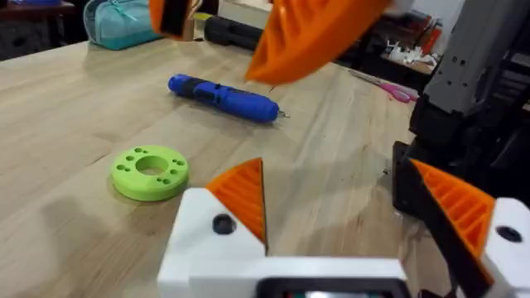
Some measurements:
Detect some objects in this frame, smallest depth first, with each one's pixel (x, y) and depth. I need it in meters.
- green plastic ring: [141, 173]; 0.359 m
- blue electric screwdriver: [254, 107]; 0.531 m
- teal pencil case: [109, 24]; 0.646 m
- pink scissors: [399, 93]; 0.833 m

